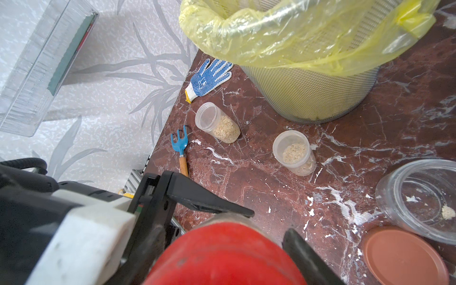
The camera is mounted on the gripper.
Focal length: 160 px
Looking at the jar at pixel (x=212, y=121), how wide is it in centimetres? 5.9 cm
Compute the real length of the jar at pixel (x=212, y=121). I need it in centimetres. 12.7 cm
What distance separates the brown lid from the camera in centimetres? 23.3 cm
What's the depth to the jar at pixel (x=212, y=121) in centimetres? 36.1 cm
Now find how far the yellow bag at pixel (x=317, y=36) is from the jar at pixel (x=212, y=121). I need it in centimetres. 24.7 cm
